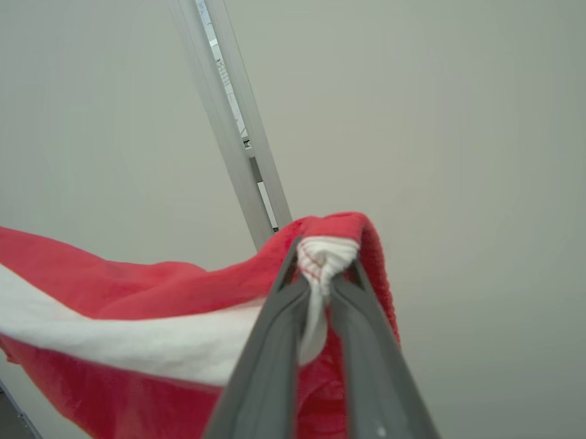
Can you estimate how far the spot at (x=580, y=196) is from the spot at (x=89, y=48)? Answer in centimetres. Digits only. 80.5
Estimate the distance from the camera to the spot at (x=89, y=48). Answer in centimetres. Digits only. 54.9
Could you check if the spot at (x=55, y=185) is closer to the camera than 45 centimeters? No.
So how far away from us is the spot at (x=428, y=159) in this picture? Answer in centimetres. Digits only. 44.6
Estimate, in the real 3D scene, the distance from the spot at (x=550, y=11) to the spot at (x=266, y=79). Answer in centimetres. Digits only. 38.2
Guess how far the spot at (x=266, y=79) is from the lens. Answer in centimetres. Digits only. 48.1
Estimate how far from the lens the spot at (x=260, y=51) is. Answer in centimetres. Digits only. 47.4
